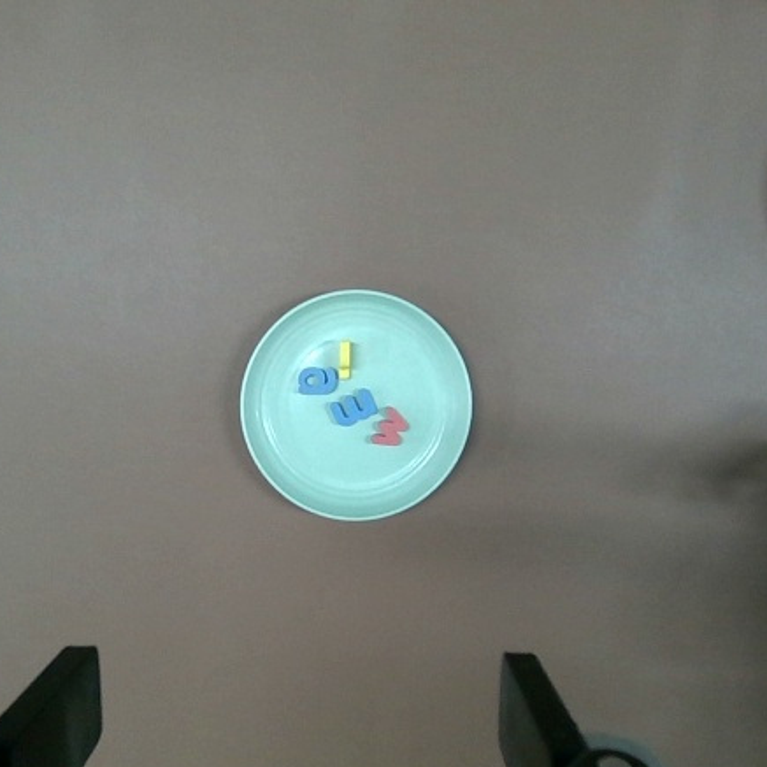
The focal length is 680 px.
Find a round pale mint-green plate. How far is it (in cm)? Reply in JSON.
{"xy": [322, 464], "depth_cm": 61.2}
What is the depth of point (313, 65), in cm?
57.3
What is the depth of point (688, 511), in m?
0.638
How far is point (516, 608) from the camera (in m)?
0.644
